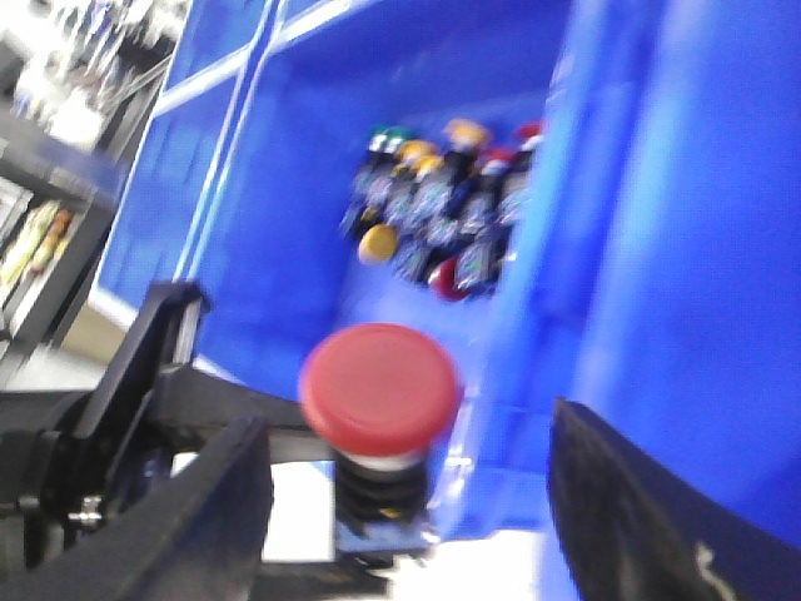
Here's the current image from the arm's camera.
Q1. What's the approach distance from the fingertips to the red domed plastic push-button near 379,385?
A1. The gripper's remaining advance to be level with the red domed plastic push-button near 379,385 is 3.4 cm.

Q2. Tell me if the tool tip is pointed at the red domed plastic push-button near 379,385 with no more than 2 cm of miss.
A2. yep

